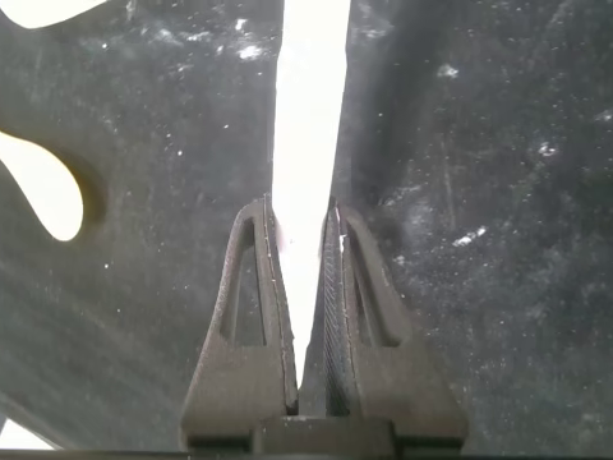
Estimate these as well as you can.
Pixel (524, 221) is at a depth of 14 cm.
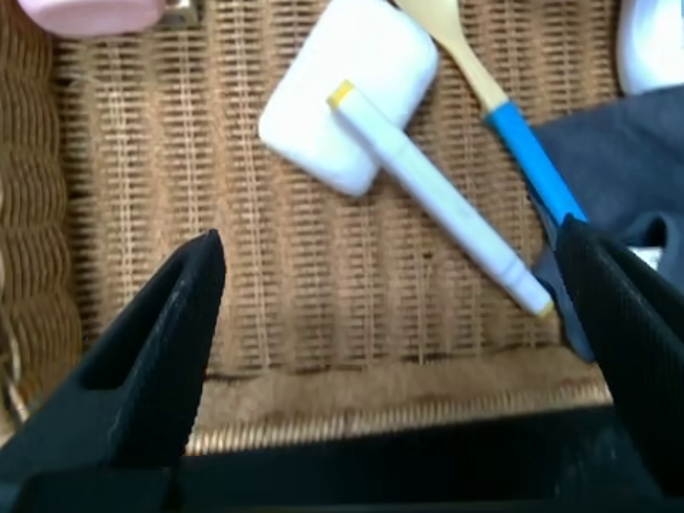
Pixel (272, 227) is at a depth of 23 cm.
